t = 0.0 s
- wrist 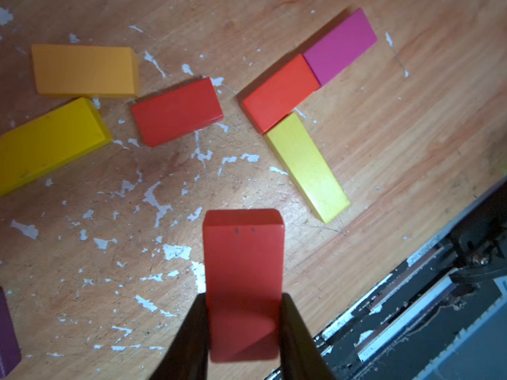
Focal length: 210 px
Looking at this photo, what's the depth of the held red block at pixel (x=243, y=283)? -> 3.2 inches
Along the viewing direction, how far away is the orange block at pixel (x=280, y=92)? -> 6.5 inches
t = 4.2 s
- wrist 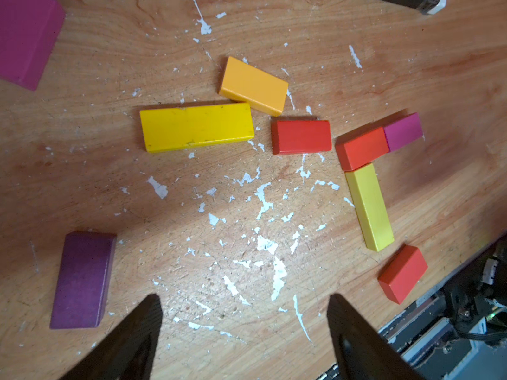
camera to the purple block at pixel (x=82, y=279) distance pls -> 5.6 inches
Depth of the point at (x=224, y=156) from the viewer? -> 7.6 inches
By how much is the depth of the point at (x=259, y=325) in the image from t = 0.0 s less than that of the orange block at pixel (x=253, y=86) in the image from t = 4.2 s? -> 3.9 inches
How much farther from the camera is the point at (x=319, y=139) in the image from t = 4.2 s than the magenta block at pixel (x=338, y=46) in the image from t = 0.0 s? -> 1.7 inches
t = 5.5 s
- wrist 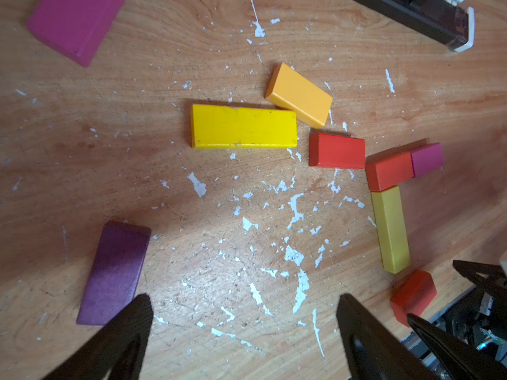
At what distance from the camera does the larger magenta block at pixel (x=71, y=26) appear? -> 4.7 inches
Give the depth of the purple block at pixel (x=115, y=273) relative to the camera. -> 5.3 inches
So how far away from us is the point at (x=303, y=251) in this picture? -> 8.3 inches
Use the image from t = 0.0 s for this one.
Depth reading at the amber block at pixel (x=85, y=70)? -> 5.3 inches
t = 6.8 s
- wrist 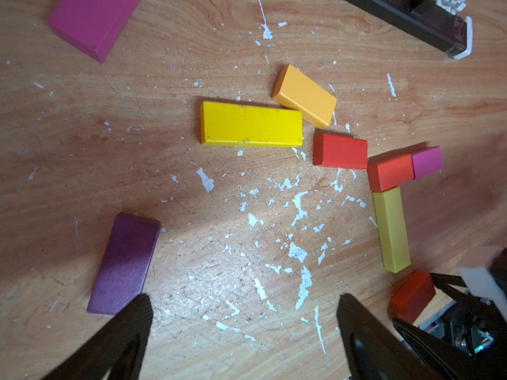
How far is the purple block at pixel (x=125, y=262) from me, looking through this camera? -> 5.4 inches
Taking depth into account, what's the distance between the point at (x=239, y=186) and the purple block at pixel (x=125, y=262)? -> 3.9 inches
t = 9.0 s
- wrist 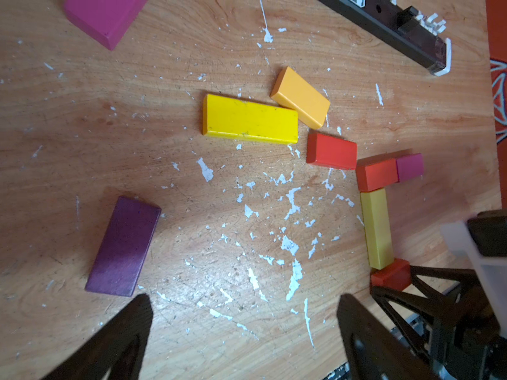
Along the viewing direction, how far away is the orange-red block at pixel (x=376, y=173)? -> 10.3 inches
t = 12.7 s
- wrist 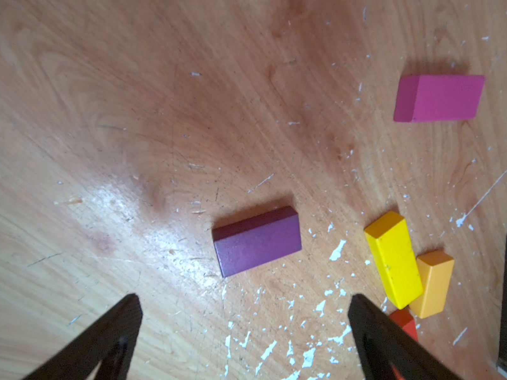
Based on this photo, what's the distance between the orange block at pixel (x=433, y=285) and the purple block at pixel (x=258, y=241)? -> 7.5 inches
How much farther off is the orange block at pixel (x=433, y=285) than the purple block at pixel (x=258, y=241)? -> 2.8 inches
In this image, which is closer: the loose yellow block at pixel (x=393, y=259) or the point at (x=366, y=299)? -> the point at (x=366, y=299)
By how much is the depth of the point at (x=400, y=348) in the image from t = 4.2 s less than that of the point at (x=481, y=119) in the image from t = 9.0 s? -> 5.9 inches
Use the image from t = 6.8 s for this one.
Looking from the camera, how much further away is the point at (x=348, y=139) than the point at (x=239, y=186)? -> 1.3 inches
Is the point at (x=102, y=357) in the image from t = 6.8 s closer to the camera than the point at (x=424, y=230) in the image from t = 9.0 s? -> yes
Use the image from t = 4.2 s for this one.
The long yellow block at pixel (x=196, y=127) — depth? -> 6.7 inches
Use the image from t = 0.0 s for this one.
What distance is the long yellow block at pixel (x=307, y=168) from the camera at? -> 6.9 inches
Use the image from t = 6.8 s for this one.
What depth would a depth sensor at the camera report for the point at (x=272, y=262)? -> 7.9 inches
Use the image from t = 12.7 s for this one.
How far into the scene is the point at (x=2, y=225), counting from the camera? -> 4.2 inches
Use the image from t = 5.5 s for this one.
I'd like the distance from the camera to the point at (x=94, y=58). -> 5.4 inches
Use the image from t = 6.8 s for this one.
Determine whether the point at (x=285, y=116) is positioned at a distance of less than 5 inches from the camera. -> no
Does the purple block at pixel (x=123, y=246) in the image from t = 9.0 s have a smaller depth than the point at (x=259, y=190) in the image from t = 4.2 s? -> yes
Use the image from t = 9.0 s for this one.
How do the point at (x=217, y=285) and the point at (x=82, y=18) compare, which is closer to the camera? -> the point at (x=82, y=18)
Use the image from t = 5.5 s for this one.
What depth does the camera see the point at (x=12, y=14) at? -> 4.7 inches
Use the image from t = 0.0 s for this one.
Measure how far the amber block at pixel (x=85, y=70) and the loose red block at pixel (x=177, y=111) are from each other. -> 2.5 inches
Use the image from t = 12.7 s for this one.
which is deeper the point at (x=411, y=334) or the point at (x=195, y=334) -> the point at (x=411, y=334)
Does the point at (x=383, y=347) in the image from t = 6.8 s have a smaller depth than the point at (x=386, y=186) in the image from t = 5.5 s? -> yes
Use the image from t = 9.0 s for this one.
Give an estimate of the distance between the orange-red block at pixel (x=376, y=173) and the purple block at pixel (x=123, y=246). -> 10.6 inches
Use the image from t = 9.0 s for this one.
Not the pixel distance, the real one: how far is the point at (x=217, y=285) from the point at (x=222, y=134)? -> 4.7 inches
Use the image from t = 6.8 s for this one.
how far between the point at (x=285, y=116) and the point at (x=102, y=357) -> 7.0 inches
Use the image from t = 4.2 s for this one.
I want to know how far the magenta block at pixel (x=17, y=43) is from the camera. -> 5.0 inches
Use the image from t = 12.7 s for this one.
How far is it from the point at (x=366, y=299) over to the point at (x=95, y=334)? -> 3.9 inches
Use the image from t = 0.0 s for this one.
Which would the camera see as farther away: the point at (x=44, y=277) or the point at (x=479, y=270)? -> the point at (x=479, y=270)
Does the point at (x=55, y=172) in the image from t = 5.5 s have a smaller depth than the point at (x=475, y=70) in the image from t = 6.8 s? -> yes
